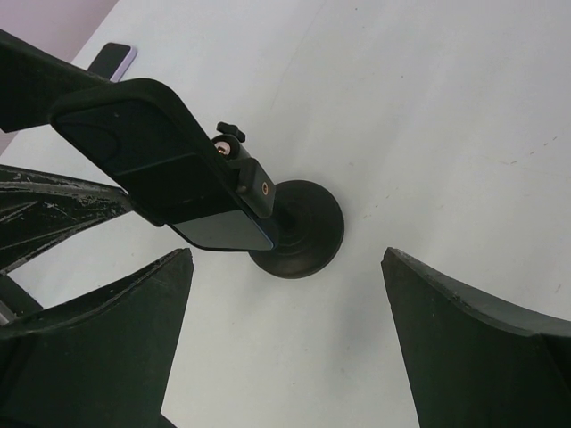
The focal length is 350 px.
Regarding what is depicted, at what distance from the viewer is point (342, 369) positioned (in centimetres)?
33.2

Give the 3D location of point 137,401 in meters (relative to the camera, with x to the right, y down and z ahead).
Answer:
(-0.043, 0.053, 0.098)

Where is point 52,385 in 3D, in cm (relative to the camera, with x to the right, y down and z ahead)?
(-4.4, 3.1, 6.4)

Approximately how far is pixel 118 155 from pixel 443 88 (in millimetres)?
372

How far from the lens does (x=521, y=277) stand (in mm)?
316

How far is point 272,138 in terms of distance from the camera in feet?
1.482

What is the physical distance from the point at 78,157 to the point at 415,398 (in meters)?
0.595

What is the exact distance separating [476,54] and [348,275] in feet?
0.999

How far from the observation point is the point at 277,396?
0.340 metres

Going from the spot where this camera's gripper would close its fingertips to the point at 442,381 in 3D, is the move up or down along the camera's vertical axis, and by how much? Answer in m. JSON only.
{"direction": "down", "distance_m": 0.027}

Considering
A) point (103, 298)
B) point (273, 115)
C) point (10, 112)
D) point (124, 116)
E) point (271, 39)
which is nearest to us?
point (103, 298)

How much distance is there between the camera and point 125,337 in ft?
0.298

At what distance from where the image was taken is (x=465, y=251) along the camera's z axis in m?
0.338

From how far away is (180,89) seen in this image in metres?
0.533

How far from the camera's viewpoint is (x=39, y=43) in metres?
0.640

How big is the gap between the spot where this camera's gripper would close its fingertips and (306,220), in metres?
0.227

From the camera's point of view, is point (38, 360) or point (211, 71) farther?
point (211, 71)

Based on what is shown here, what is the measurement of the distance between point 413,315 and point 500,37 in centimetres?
43.8

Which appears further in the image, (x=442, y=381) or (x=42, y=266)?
(x=42, y=266)

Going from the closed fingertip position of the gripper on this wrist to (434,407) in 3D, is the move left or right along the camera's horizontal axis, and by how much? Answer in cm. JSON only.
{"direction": "right", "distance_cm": 4.3}

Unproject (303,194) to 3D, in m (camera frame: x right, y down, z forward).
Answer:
(0.016, -0.024, 0.390)

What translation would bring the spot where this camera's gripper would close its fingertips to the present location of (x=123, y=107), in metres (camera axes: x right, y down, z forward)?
(-0.072, -0.065, 0.004)

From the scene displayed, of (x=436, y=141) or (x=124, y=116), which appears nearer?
(x=124, y=116)

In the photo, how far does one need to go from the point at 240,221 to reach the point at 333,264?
0.166 metres

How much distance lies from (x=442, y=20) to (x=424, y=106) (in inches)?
5.15

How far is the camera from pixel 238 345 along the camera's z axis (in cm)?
36.9

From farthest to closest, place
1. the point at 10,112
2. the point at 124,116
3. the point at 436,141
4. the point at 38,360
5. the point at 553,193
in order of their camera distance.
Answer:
the point at 436,141
the point at 553,193
the point at 10,112
the point at 124,116
the point at 38,360
